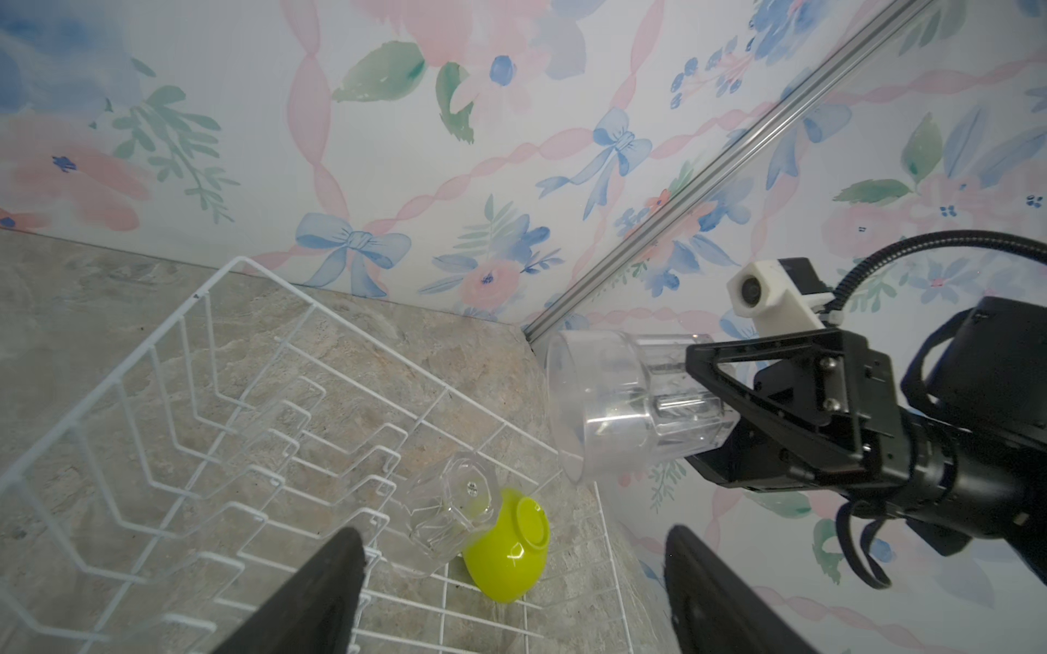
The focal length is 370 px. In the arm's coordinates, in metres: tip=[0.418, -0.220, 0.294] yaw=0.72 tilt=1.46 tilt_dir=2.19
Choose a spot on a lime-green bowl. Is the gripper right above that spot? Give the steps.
Lime-green bowl: at (507, 552)
Spot straight below the gripper: below the picture
Offset right in the picture ≈ 0.192 m
Offset up in the picture ≈ 0.138 m
Picture right, in the arm's axes = (cos(yaw), sin(yaw)) = (cos(0.72), sin(0.72)) = (0.752, 0.659)
Picture up, in the arm's axes = (-sin(yaw), cos(yaw)) = (-0.659, 0.752)
Move = offset right × picture right + offset up × picture up = 0.192 × (0.752, 0.659) + 0.138 × (-0.659, 0.752) = (0.053, 0.230) m
Target = tip + move = (0.418, -0.220) + (0.053, 0.230) = (0.471, 0.010) m
Distance to move = √(0.053² + 0.230²) = 0.236 m
Lined up (within 0.02 m)? 0.236 ≥ 0.02, so no
